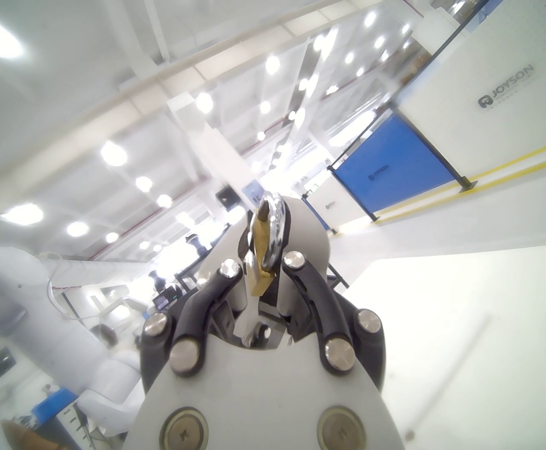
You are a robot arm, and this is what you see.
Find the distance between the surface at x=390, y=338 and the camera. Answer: The surface at x=390, y=338 sits about 1.3 feet away.
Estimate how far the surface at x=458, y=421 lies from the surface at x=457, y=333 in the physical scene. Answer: The distance is about 0.4 feet.
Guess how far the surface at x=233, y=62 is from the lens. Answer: Approximately 8.6 feet.
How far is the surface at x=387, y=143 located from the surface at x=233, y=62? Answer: Best guess: 7.3 feet.
